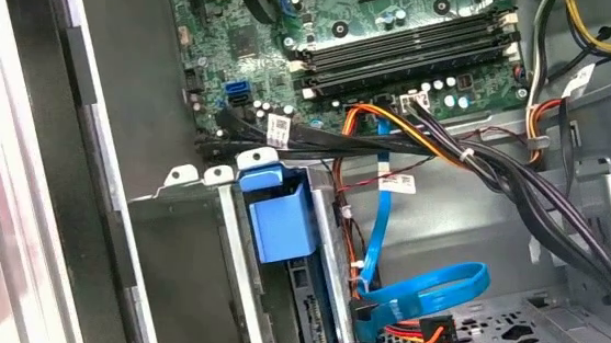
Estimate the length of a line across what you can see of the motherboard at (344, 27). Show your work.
Actual size ≈ 24.5 cm
Opposite edges: (177, 32), (517, 22)
Apparent size = √((517 - 177)² + (32 - 22)²) = 340 px
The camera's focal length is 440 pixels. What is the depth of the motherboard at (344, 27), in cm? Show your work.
Distance from the camera = focal length × actual size / apparent size = 440 × 24.5 / 340 = 31.7 cm
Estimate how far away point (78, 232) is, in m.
0.172
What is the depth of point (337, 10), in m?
0.320
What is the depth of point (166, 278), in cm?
24.3
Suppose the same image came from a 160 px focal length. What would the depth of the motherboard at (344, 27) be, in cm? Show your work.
Distance from the camera = focal length × actual size / apparent size = 160 × 24.5 / 340 = 11.5 cm
